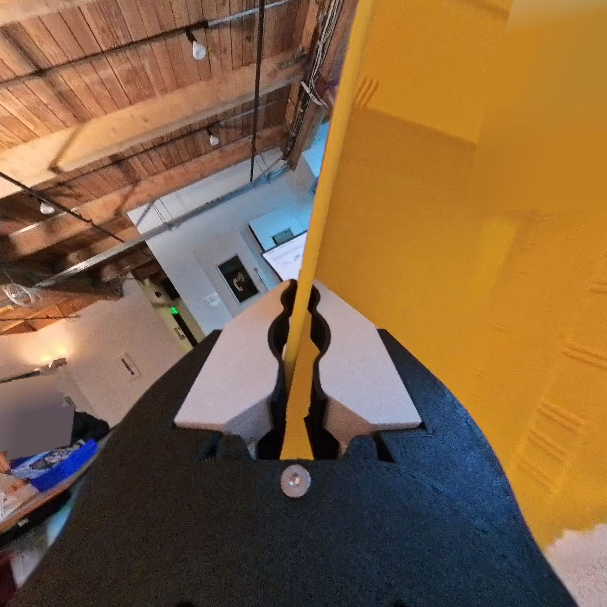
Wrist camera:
- Which of point (6,246) and point (535,385) is the camera farther from?
= point (6,246)
- what's the real distance point (74,133) to point (3,552)
In metres, please. Number only.
= 3.75
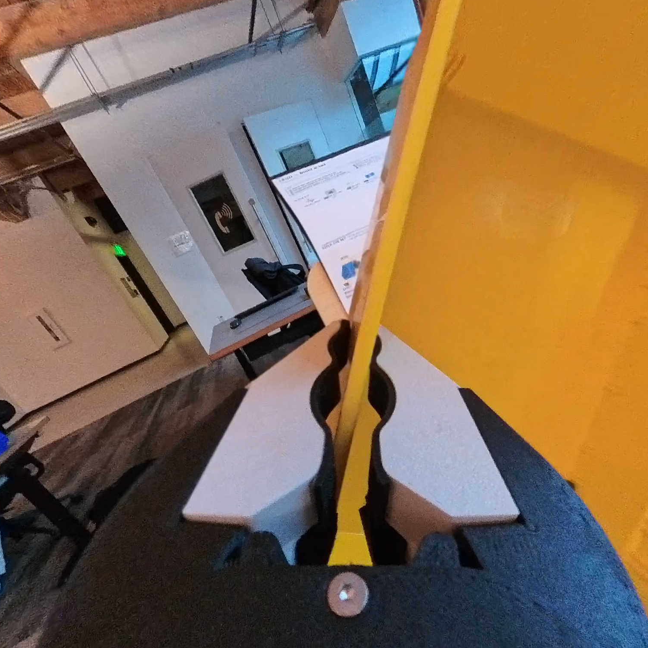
- Which of point (550,142) and point (113,25) is the camera farther from?
= point (113,25)
- what's the real distance point (171,200) to point (113,25)
In metres, please. Number only.
= 1.47
